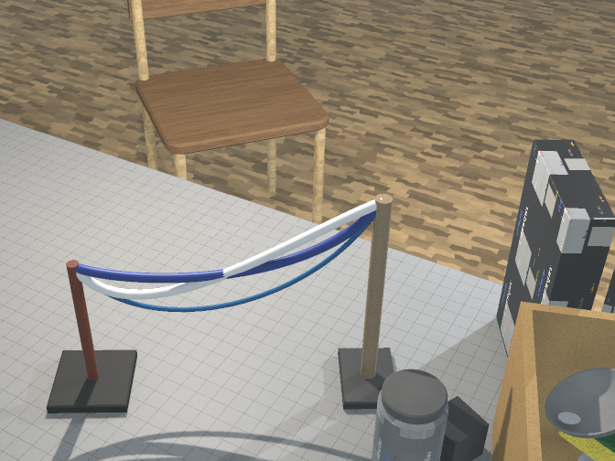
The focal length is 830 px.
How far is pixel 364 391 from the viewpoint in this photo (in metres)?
1.14

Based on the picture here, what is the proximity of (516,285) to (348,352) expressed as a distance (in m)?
0.26

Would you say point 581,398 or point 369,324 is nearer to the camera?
point 581,398

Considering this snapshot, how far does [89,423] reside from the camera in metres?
1.10

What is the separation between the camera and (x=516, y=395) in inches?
36.28

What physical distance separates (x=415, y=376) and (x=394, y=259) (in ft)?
1.45

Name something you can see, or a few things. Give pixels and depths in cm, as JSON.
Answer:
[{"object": "jar", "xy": [410, 417], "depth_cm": 93.1}, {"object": "bowl", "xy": [595, 402], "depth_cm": 95.3}, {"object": "coin", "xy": [569, 418], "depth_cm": 93.8}]

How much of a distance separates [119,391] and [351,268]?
445 millimetres

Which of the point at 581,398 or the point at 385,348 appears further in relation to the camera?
the point at 385,348

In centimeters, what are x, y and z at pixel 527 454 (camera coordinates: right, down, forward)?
(21.3, 21.6, 80.2)

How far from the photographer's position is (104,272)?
103.4 centimetres

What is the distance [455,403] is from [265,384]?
0.27 metres

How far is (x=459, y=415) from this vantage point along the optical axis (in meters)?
1.05

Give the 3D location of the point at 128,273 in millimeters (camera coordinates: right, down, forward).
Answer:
(-226, 54, 1040)

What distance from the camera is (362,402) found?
1.12 m

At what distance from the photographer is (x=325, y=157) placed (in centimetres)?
288.5

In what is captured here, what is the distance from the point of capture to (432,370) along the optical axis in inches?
46.87

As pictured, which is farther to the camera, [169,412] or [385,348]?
[385,348]
